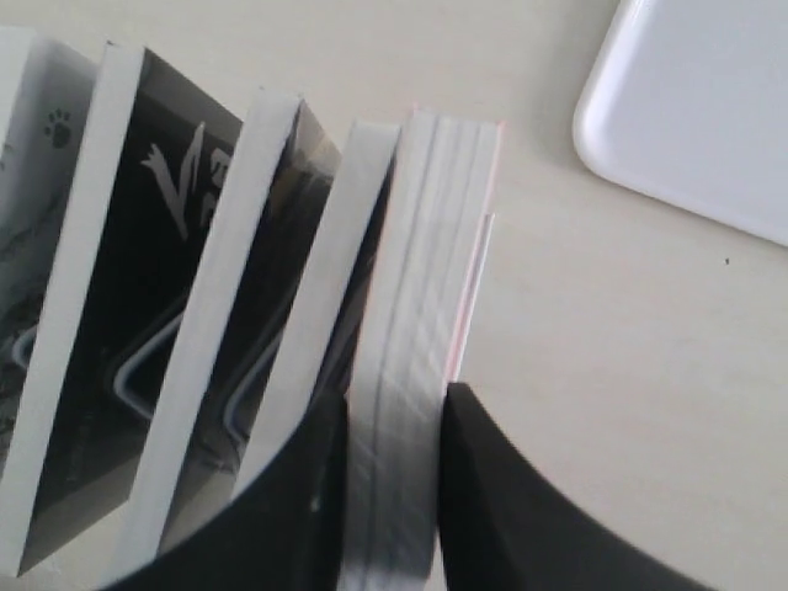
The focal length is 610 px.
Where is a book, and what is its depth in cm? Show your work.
Location: (138, 216)
Edges: (50, 552), (176, 71)
Apparent span = √((176 - 50)² + (552 - 71)²) = 497 px
Actual span ≈ 14.4 cm
Depth = focal length · actual span / apparent span = 610 · 14.4 / 497 = 17.7 cm
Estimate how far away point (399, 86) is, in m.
0.36
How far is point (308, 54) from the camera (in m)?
0.37
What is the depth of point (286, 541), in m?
0.07
